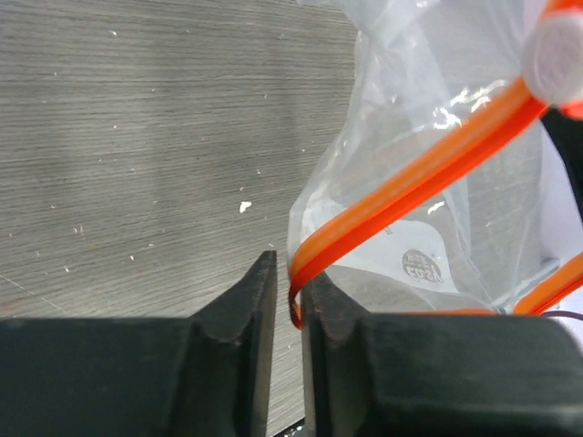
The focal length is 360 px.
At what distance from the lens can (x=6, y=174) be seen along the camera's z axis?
7.07 inches

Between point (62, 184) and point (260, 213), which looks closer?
point (62, 184)

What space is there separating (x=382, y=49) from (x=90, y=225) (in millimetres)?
281

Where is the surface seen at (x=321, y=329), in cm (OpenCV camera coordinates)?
(0.6, 2.2, 7.2)

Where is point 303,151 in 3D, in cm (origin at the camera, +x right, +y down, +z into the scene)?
(1.0, -5.5, 28.5)

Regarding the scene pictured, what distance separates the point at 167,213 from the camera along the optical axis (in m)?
0.227

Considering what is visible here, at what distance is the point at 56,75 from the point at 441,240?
378 mm

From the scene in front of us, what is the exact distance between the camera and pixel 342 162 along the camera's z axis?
30.8 cm

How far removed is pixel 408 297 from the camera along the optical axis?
0.371 metres

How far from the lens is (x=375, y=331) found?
36mm

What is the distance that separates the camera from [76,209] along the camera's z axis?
0.198 m

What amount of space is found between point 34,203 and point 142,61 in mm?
101

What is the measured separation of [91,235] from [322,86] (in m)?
0.203

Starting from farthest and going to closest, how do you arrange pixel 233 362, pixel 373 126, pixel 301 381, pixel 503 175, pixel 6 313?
pixel 503 175 → pixel 373 126 → pixel 301 381 → pixel 6 313 → pixel 233 362

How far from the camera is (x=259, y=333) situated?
3.11 inches

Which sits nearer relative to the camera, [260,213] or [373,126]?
[260,213]

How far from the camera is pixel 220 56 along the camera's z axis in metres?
0.240

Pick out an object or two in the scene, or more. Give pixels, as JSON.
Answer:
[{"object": "blurred white knob", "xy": [556, 59]}, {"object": "clear zip-top bag", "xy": [428, 90]}]
